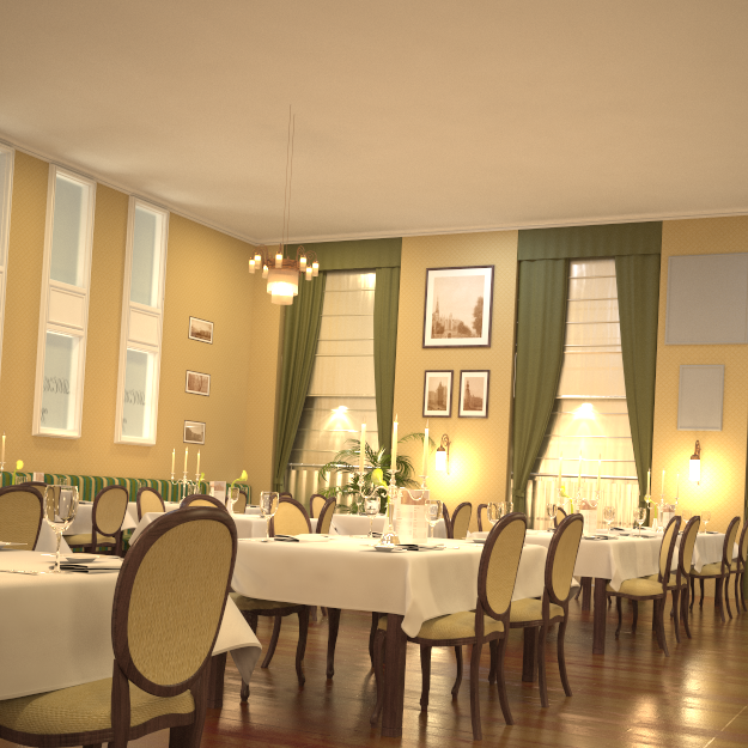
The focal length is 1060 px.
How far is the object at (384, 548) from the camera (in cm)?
455.6
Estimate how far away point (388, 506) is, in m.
5.389
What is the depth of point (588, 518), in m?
8.082
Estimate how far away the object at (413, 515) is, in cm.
540.9
